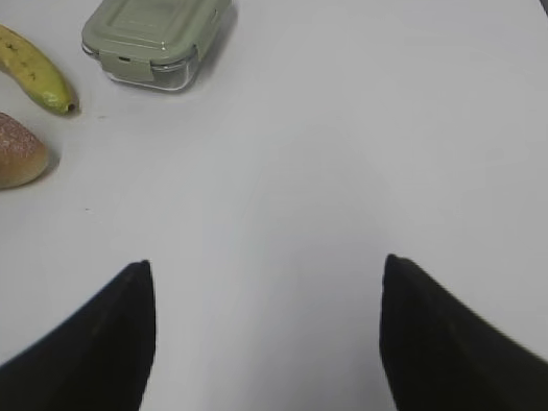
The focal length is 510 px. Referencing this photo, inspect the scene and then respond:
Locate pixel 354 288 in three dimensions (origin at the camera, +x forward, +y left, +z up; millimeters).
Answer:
(367, -57, -59)

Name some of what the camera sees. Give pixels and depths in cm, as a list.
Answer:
- banana (8, 52): 45.4 cm
- lunch box (157, 21): 43.8 cm

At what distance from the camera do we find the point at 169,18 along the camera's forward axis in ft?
1.442

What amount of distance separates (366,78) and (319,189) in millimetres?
137

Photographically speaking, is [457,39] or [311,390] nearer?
[311,390]

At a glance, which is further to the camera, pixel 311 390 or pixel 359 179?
pixel 359 179

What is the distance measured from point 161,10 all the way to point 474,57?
0.299 metres

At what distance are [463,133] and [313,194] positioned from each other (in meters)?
0.147

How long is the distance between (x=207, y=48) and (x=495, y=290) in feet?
1.021

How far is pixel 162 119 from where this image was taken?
1.499 ft

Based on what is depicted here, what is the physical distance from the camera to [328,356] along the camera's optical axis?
0.341m

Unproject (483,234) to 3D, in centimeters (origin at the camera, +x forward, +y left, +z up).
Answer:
(39.0, -15.8, -2.1)

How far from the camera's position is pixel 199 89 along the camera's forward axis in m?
0.477

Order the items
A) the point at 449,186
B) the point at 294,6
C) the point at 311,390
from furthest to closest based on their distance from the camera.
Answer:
the point at 294,6 > the point at 449,186 > the point at 311,390

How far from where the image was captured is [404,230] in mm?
393

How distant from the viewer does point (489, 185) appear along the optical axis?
1.358 ft

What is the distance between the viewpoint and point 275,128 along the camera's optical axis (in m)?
0.450

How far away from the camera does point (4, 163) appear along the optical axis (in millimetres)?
387
